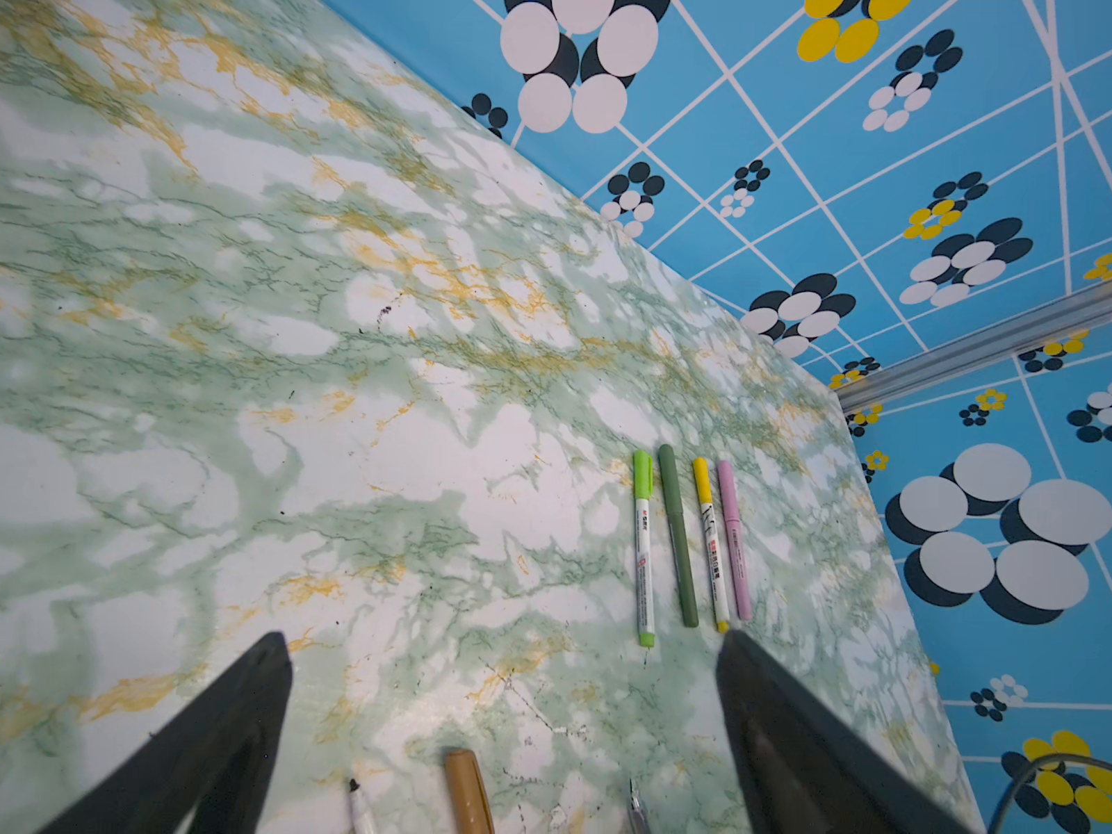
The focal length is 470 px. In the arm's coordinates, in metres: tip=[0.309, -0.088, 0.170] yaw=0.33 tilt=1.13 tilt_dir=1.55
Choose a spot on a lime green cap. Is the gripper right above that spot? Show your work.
Lime green cap: pixel (641, 456)
Going straight down, the gripper lands at: (285, 677)
Offset right in the image ≈ 0.251 m
Offset up in the image ≈ 0.153 m
Image right, in the arm's axes = (cos(yaw), sin(yaw)) = (cos(0.33), sin(0.33)) = (0.946, 0.324)
Image up, in the arm's axes = (-sin(yaw), cos(yaw)) = (-0.324, 0.946)
Move = offset right · image right + offset up · image up = 0.251 · (0.946, 0.324) + 0.153 · (-0.324, 0.946) = (0.188, 0.226) m
Goal = tip + move = (0.309, -0.088) + (0.188, 0.226) = (0.497, 0.138) m
Distance to move = √(0.188² + 0.226²) = 0.294 m
Lined up (within 0.02 m)? 0.294 ≥ 0.02, so no
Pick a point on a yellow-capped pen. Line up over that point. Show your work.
Yellow-capped pen: pixel (702, 464)
Going straight down, the gripper lands at: (285, 677)
Offset right in the image ≈ 0.338 m
Offset up in the image ≈ 0.165 m
Image right, in the arm's axes = (cos(yaw), sin(yaw)) = (cos(0.33), sin(0.33)) = (0.946, 0.324)
Image up, in the arm's axes = (-sin(yaw), cos(yaw)) = (-0.324, 0.946)
Move = offset right · image right + offset up · image up = 0.338 · (0.946, 0.324) + 0.165 · (-0.324, 0.946) = (0.266, 0.266) m
Goal = tip + move = (0.309, -0.088) + (0.266, 0.266) = (0.575, 0.178) m
Distance to move = √(0.266² + 0.266²) = 0.376 m
Lined up to begin with (within 0.02 m)? 0.376 ≥ 0.02, so no
